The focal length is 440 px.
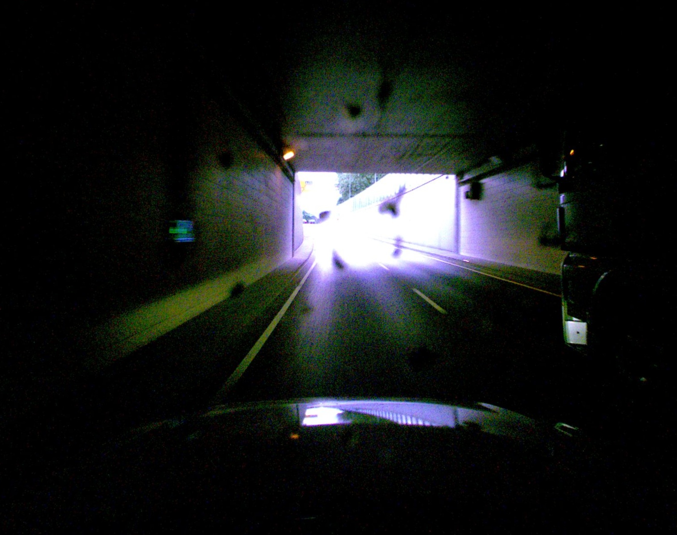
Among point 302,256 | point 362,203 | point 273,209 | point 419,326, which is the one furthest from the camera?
point 362,203

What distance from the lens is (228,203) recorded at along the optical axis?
908cm

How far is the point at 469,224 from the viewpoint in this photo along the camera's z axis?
71.1 ft

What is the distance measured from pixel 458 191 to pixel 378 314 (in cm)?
1681

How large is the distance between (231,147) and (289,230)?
38.6ft

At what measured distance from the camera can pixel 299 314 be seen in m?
8.24

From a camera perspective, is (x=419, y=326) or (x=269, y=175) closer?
(x=419, y=326)

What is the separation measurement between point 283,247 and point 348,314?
35.2 ft

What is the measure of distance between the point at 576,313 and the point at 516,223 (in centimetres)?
1256

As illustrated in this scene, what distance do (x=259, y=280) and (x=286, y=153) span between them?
6.97 meters

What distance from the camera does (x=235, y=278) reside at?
32.5ft

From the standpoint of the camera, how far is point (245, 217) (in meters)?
10.8

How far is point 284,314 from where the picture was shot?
8.38m

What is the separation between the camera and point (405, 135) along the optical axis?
14235 mm

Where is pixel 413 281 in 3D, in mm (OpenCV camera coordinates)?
(2237, 414, 13031)

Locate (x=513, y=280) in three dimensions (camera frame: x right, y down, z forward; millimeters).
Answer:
(5176, 381, 12963)

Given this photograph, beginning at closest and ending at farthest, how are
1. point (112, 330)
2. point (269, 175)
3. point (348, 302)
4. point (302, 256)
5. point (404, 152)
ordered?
point (112, 330) → point (348, 302) → point (269, 175) → point (404, 152) → point (302, 256)

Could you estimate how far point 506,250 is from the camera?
1702 centimetres

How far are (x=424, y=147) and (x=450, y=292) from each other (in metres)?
7.28

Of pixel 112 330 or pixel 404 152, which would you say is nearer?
pixel 112 330

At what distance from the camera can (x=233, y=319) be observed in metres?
7.16

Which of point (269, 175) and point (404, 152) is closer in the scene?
point (269, 175)

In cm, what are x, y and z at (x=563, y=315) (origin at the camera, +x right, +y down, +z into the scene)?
(248, 52, 486)
